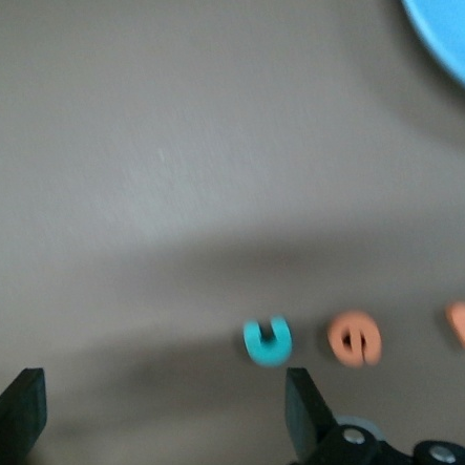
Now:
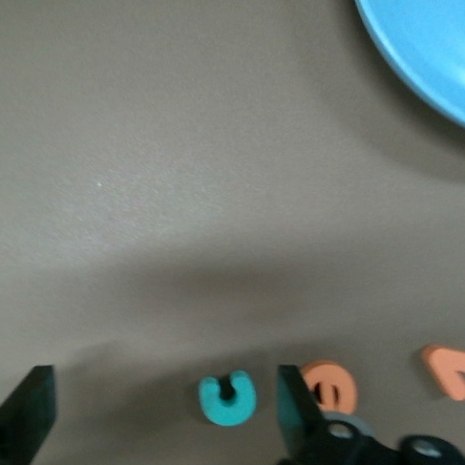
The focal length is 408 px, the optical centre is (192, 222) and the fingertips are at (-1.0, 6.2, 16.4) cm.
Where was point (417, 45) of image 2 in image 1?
[459, 32]
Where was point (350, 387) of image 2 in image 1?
[375, 336]
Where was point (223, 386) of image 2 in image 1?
[264, 330]
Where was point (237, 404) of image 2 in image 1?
[276, 348]
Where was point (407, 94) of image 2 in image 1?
[442, 75]
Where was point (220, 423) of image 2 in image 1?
[262, 364]
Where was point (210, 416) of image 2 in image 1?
[253, 357]
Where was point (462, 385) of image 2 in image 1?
out of view
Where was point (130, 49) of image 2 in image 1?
[189, 33]
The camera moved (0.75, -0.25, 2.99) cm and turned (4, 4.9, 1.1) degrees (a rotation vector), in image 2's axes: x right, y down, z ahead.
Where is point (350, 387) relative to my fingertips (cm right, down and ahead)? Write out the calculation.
Match in image 1: (375, 336)
Lens distortion: small
With the camera's turn undone = (375, 336) rotated by (-4, -4.9, -1.1) degrees = (340, 360)
Shift in y = 360 - 387 = -27 px
Pixels from centre = 360 - 222 = 138 px
Depth = (focal length × move down - pixels from centre × move ahead) / shift = (408 × (-0.25) - 138 × 2.99) / (-27) = (-102 - 412.62) / (-27) = -514.62 / (-27) = 19.1 cm
Right of the camera = (x - centre x) × depth / focal length = (350 - 192) × 19.1 / 408 = 7.4 cm
Down from the camera = (y - centre y) × depth / focal length = (387 - 222) × 19.1 / 408 = 7.7 cm
Offset = (right, down, depth) - fingertips = (7.4, 7.7, 19.1) - (-1.0, 6.2, 16.4) = (8.4, 1.5, 2.7) cm
Would the fingertips close on that exact spot? no
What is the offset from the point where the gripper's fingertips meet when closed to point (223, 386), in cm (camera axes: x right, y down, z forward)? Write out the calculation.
Match in image 1: (264, 330)
Lens distortion: small
With the camera's turn undone = (264, 330) rotated by (-4, -4.9, -1.1) degrees = (232, 359)
Shift in y = 359 - 386 = -27 px
Pixels from centre = 359 - 222 = 137 px
Depth = (focal length × move down - pixels from centre × move ahead) / shift = (408 × (-0.25) - 137 × 2.99) / (-27) = (-102 - 409.63) / (-27) = -511.63 / (-27) = 18.9 cm
Right of the camera = (x - centre x) × depth / focal length = (223 - 192) × 18.9 / 408 = 1.4 cm
Down from the camera = (y - centre y) × depth / focal length = (386 - 222) × 18.9 / 408 = 7.6 cm
Offset = (right, down, depth) - fingertips = (1.4, 7.6, 18.9) - (-1.0, 6.2, 16.4) = (2.4, 1.4, 2.5) cm
Would the fingertips close on that exact spot? no
